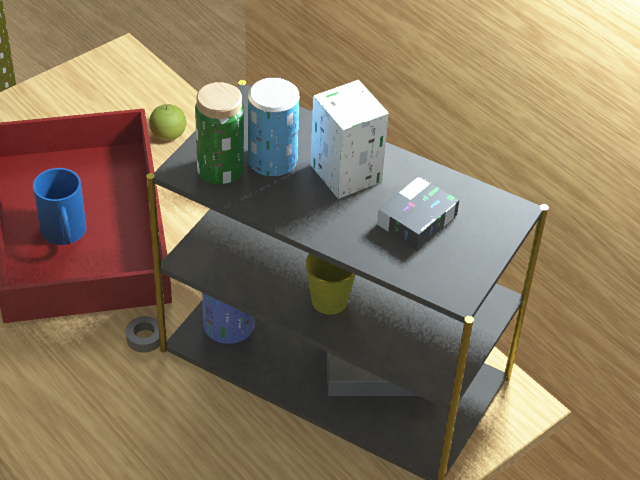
<question>The box at (417, 212) — depth?
(a) 0.43 m
(b) 0.86 m
(c) 1.75 m</question>
<answer>c</answer>
<question>Of the can at (273, 127) and the spot at pixel (459, 15), which is a longer way from the camera?
(a) the spot at pixel (459, 15)
(b) the can at (273, 127)</question>
<answer>a</answer>
<question>Say the depth of the cup at (328, 285).
(a) 1.84 m
(b) 1.24 m</question>
<answer>a</answer>
<question>Of the spot at pixel (401, 277) and the spot at pixel (115, 213), which has the smaller depth?
(a) the spot at pixel (115, 213)
(b) the spot at pixel (401, 277)</question>
<answer>b</answer>
<question>Distance from the spot at pixel (566, 344) to the cup at (328, 285)?
(a) 0.78 m
(b) 0.50 m</question>
<answer>a</answer>
<question>What distance separates the jar at (219, 133) from the box at (417, 212)?
(a) 0.57 m
(b) 2.48 m
(c) 0.27 m
(d) 1.19 m</question>
<answer>c</answer>
